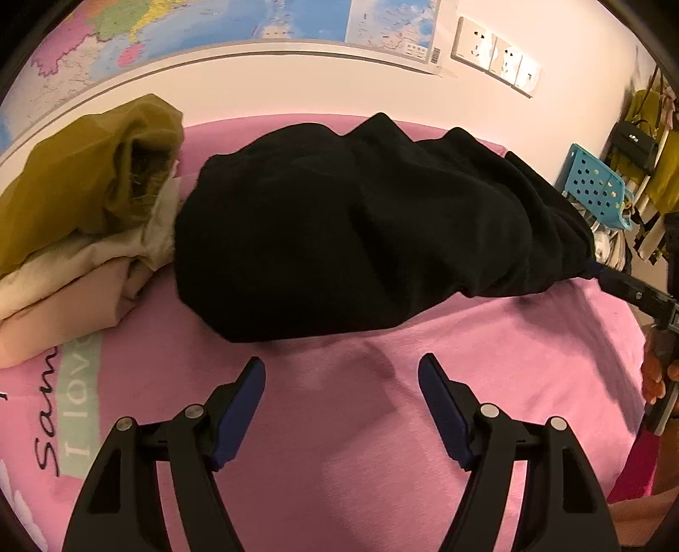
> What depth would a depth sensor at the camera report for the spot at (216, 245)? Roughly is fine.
Depth: 110 mm.
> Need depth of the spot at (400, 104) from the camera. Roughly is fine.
The camera is 308 mm from the spot at (400, 104).
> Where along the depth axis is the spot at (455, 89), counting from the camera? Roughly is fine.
It's 298 mm away.
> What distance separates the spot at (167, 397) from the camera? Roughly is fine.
Approximately 104 mm.
